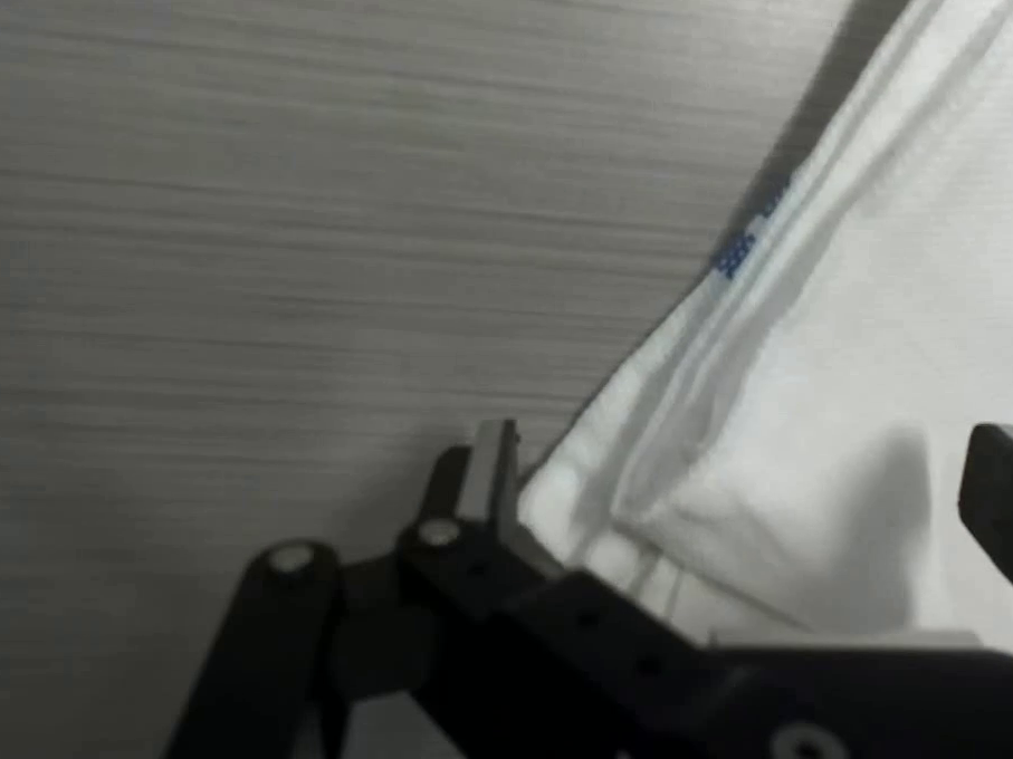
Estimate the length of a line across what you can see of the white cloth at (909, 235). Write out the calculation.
Actual size ≈ 12.6 cm
Edge pixels: (909, 8), (909, 625)
Apparent size = 625 - 8 = 617 px
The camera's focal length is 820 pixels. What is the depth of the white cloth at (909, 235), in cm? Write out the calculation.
Distance from the camera = focal length × actual size / apparent size = 820 × 12.6 / 617 = 16.7 cm
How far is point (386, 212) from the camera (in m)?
0.157
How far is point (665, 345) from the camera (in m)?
0.172
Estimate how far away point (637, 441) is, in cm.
17.3
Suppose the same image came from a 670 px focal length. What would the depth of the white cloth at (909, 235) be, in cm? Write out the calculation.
Distance from the camera = focal length × actual size / apparent size = 670 × 12.6 / 617 = 13.7 cm
